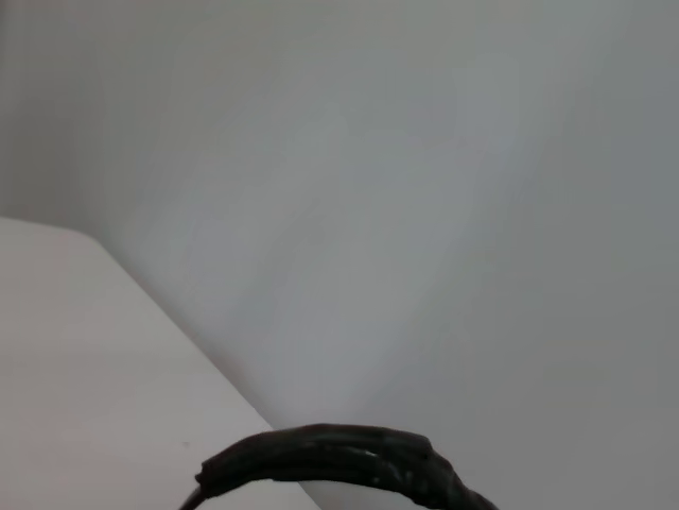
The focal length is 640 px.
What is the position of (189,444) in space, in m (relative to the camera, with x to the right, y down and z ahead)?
(-0.114, 0.136, 0.467)

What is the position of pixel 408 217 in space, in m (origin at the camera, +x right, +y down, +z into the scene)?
(0.049, -0.031, 0.510)

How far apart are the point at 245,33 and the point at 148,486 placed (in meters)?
0.448

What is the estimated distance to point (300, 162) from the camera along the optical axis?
0.590 m

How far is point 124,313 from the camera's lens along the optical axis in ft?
2.000

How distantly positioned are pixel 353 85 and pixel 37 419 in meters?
0.356

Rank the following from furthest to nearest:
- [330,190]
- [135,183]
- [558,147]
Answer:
[135,183] → [330,190] → [558,147]

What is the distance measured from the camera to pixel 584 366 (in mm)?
414

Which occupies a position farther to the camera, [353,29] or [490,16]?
[353,29]

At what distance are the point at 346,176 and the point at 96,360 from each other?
0.828 feet

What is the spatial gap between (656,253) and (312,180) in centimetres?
29.4

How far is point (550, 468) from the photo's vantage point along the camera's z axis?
1.376ft

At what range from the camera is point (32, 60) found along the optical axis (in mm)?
943

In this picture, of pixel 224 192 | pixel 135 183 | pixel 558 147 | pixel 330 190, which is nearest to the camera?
pixel 558 147

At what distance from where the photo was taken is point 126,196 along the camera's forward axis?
29.67 inches

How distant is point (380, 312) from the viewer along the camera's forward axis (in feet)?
1.690

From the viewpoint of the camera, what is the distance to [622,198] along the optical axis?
41.1 centimetres

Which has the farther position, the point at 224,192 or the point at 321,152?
the point at 224,192

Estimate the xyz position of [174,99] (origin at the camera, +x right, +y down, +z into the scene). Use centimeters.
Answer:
(-19.1, -17.5, 71.8)

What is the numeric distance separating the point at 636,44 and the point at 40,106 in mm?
791

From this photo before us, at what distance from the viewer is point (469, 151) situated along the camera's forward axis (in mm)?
483

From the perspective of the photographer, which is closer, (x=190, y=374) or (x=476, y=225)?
(x=476, y=225)

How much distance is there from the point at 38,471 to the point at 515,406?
299 mm
